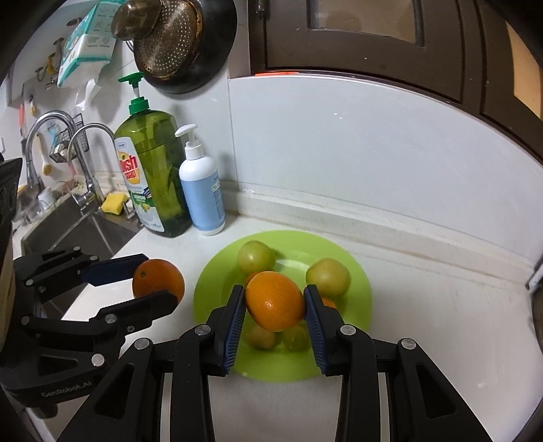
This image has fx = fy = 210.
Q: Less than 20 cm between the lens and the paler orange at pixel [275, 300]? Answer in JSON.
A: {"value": true}
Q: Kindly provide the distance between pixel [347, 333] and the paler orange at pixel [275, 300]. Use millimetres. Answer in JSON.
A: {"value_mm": 42}
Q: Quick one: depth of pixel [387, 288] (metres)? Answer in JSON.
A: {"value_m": 0.26}
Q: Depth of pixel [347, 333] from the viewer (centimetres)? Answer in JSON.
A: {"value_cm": 7}
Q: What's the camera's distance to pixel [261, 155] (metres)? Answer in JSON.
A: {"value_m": 0.33}
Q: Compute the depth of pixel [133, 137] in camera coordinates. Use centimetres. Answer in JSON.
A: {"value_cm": 23}
